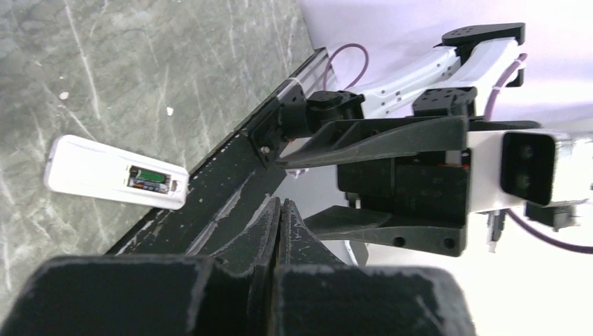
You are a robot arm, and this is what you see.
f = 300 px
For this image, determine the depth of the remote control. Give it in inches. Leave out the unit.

10.5

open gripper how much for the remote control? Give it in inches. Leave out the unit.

1.9

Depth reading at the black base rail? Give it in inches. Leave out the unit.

17.1

